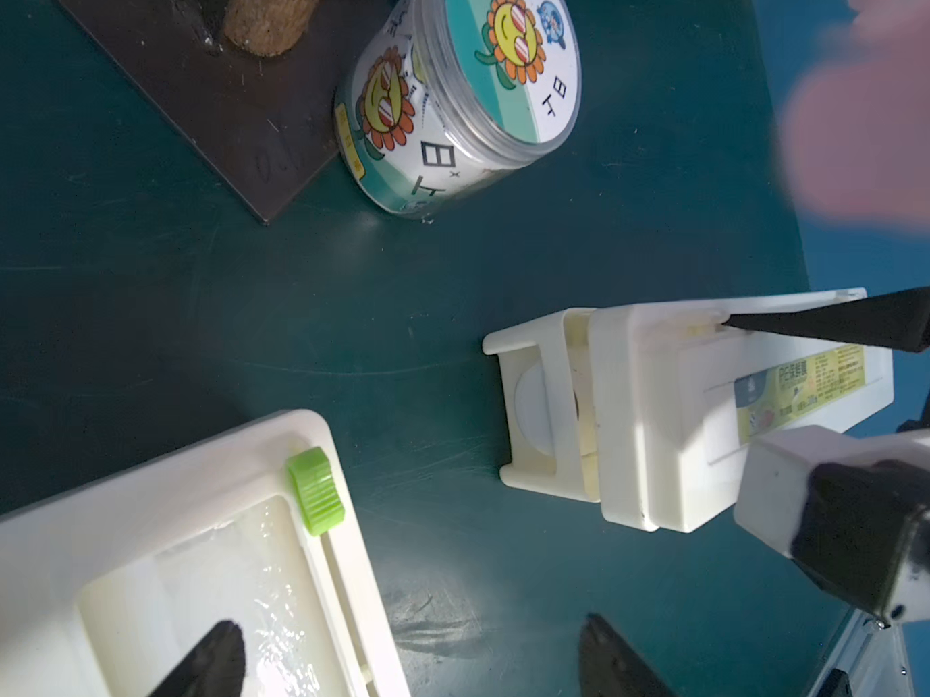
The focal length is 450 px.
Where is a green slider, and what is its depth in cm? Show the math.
Position in the image: (317, 490)
Edges: (302, 452), (330, 529)
Apparent size = √((330 − 302)² + (529 − 452)²) = 82 px
Physical size ≈ 2.2 cm
Distance = focal length × physical size ÷ apparent size = 450 × 2.2 ÷ 82 = 12.1 cm
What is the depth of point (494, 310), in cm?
27.3
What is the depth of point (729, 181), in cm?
43.7
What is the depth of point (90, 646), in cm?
11.3
